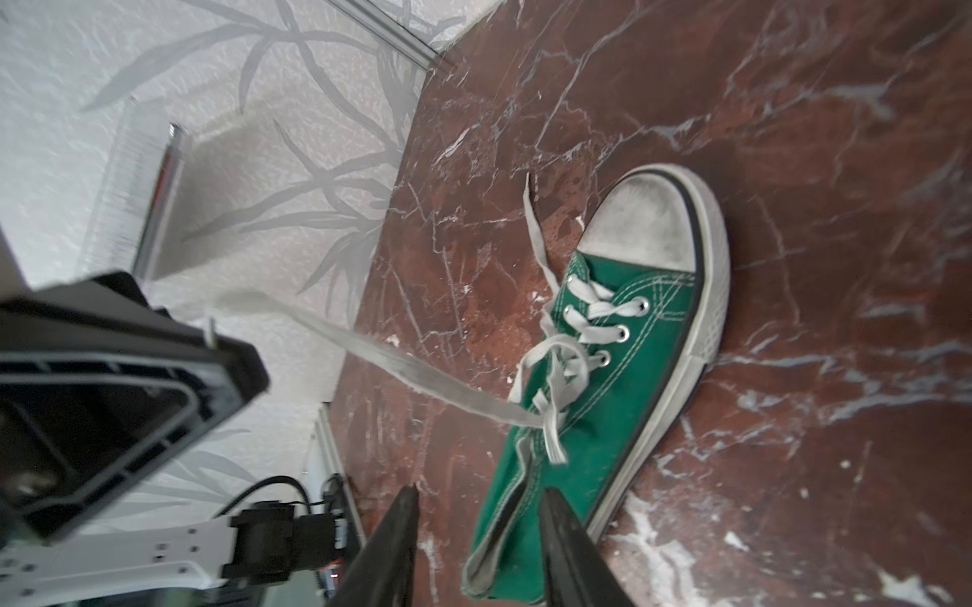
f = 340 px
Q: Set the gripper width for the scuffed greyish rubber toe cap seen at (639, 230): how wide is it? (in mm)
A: It's about 51 millimetres across.
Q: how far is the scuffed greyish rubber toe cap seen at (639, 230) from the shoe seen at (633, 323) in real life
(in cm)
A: Looks like 4.7 centimetres.
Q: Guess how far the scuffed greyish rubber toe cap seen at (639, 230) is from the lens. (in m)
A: Close to 0.185 metres.
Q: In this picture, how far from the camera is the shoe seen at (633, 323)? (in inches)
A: 7.2 inches.
